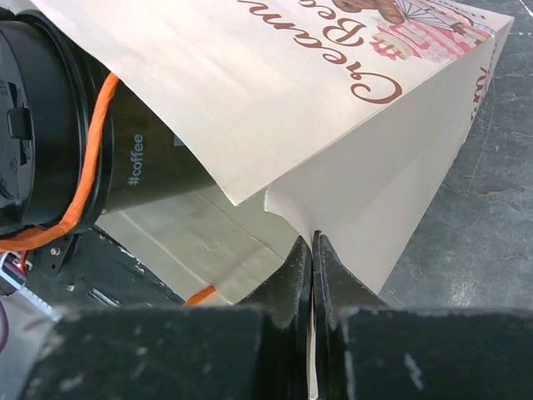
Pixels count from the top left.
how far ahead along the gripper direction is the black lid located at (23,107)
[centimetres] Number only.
2.0
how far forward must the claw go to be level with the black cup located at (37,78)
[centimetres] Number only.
2.5
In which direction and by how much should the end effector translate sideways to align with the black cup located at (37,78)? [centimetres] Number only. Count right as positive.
-9.1
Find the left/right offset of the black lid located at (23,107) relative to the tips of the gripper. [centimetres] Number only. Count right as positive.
-9.9
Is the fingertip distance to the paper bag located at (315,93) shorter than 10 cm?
yes
